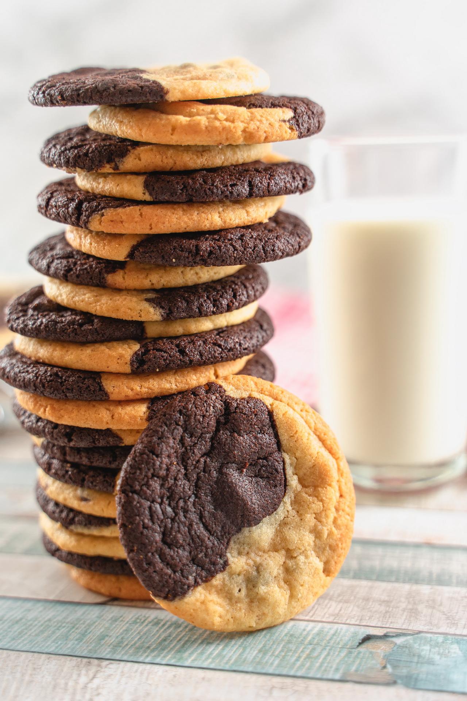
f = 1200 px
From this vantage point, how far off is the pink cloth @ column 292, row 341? 61.6 cm
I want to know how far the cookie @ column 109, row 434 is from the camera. 38.0 cm
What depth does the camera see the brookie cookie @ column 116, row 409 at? 37.6 cm
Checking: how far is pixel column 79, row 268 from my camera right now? 37.8 cm
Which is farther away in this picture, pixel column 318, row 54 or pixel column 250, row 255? pixel column 318, row 54
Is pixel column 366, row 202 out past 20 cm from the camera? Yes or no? yes
